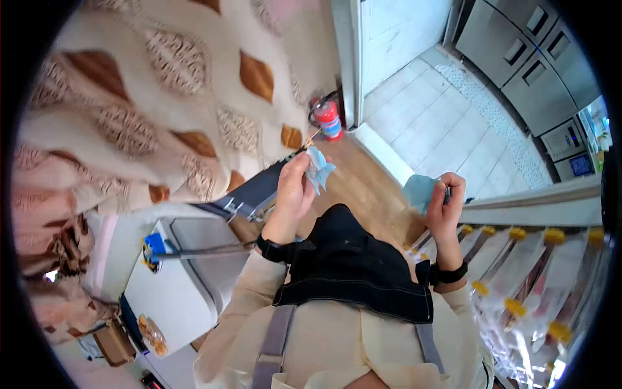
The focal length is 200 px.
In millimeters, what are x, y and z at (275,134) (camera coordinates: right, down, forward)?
(-155, -248, 761)

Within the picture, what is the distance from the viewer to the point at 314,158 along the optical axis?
11.04 inches

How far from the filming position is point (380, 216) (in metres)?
1.26

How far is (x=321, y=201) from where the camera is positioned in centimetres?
142.3

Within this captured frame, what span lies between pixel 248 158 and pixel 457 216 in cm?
75.3

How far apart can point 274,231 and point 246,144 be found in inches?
20.53

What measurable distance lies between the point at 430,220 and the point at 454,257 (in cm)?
9.1

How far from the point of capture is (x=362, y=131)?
1.38m

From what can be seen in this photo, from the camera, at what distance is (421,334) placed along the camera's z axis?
165mm

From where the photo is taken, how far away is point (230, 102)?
53.5 centimetres

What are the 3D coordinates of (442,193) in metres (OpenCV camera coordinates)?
(0.187, -0.005, 0.249)

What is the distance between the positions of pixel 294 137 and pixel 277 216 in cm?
58.4

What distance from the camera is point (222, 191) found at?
2.428 ft

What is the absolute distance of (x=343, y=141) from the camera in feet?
4.44

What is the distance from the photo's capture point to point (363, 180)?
1289 mm

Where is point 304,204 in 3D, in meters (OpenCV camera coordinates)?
(-0.016, 0.013, 0.332)

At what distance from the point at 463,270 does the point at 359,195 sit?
3.423ft
